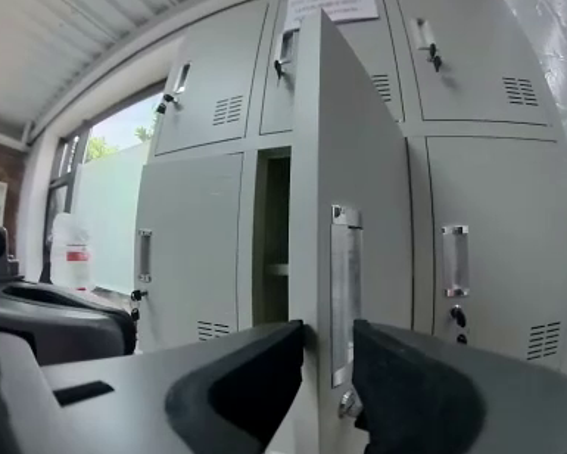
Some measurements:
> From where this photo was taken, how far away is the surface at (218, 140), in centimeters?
43.1 centimeters
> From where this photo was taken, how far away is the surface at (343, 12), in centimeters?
35.2 centimeters
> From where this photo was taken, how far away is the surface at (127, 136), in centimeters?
183.8 centimeters
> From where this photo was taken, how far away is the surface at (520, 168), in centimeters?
21.9 centimeters
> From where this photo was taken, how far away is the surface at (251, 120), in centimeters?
40.7 centimeters
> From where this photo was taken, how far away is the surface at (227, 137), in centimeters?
42.3 centimeters
